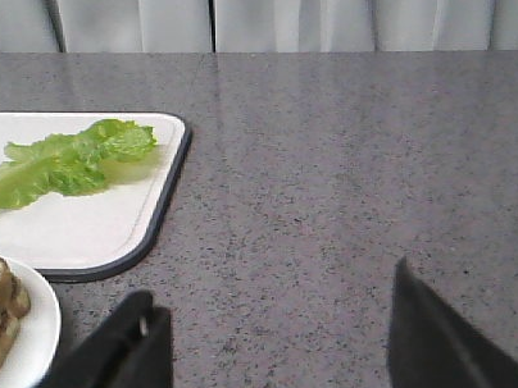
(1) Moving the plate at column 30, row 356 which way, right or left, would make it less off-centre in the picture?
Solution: right
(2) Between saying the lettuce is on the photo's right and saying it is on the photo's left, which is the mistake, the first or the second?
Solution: the first
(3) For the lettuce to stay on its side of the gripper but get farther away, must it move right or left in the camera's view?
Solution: left
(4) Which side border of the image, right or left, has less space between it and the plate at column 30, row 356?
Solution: left
